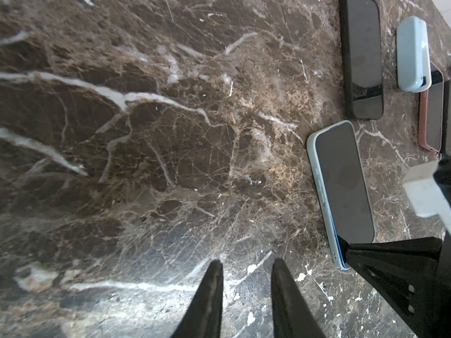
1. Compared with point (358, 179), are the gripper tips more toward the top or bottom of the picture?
bottom
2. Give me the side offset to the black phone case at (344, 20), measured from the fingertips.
right by 124 millimeters
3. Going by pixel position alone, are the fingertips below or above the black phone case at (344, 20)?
below
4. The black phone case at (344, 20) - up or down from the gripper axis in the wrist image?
up
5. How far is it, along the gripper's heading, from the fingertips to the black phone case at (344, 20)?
229 millimeters
